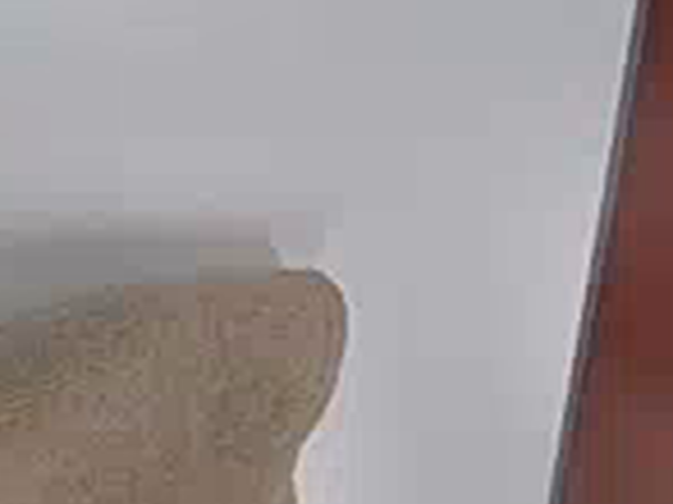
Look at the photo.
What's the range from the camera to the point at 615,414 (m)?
2.576
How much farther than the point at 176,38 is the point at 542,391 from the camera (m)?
0.228
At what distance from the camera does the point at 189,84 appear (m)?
0.313
